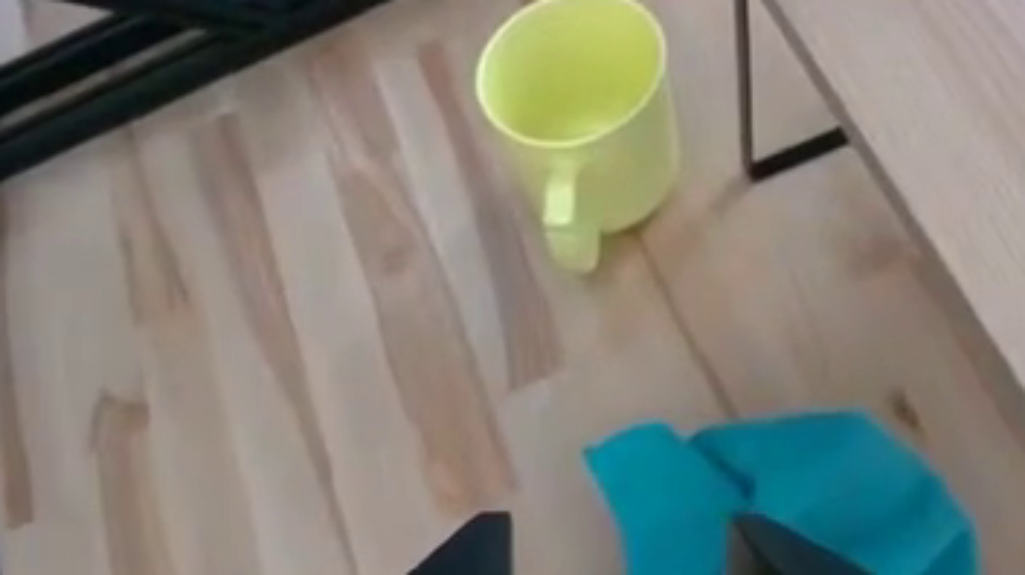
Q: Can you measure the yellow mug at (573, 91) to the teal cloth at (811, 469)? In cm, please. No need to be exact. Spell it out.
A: twenty-two centimetres
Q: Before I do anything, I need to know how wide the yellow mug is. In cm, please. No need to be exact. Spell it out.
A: seven centimetres
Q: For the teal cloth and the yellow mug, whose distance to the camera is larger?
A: the yellow mug
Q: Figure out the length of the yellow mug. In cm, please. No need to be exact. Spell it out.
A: eleven centimetres
